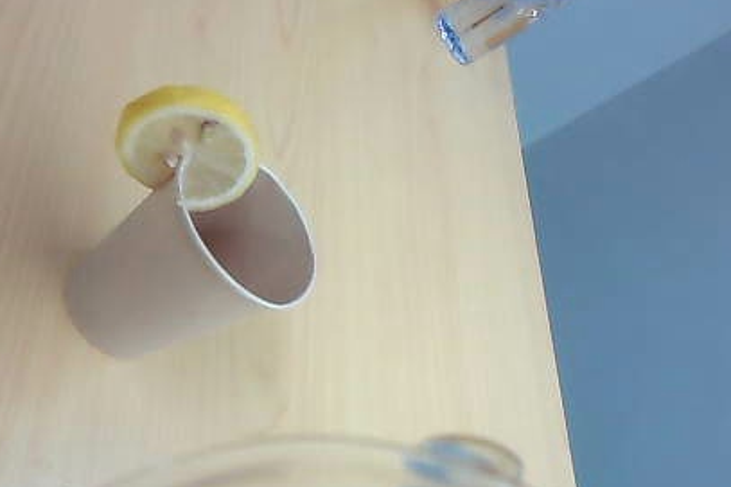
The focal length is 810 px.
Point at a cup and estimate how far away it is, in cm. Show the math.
Pixel: (173, 274)
Endpoints: (65, 295), (303, 220)
Size in pixels = √((303 − 65)² + (295 − 220)²) = 250 px
Physical size ≈ 11.0 cm
Distance from the camera = focal length × physical size ÷ size in pixels = 810 × 11.0 ÷ 250 = 35.6 cm
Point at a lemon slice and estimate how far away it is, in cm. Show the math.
Pixel: (182, 130)
Endpoints: (117, 148), (255, 148)
Size in pixels = 255 − 117 = 138 px
Physical size ≈ 5.2 cm
Distance from the camera = focal length × physical size ÷ size in pixels = 810 × 5.2 ÷ 138 = 30.5 cm
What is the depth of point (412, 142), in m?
0.725
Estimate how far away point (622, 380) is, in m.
1.952
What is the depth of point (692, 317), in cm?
192.3
